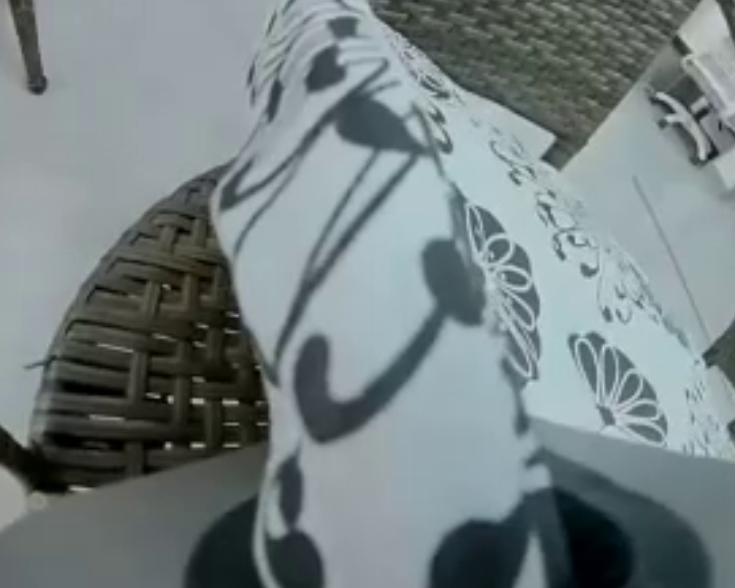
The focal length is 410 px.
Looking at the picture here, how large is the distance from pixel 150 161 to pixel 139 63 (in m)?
0.223

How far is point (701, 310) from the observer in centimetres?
109.9

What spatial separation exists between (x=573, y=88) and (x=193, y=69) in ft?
2.228

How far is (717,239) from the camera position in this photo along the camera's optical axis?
56.53 inches

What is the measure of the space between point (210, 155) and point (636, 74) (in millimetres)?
592

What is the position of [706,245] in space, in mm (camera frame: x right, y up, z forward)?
(1410, 146, 1355)

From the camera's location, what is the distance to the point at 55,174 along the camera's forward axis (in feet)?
1.632

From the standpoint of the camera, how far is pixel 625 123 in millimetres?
1517

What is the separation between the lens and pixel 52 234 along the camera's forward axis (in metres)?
0.475

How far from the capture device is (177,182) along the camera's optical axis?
0.570m

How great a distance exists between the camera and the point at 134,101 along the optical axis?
23.03 inches

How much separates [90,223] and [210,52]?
415 mm

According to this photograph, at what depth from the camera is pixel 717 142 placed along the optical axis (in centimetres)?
173.8

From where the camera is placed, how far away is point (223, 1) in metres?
0.757

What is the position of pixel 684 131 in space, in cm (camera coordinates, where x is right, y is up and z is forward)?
(205.0, 98.8, 200.5)

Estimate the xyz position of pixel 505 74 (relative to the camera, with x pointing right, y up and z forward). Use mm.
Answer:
(91, 147, 236)

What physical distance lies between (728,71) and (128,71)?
2588 millimetres
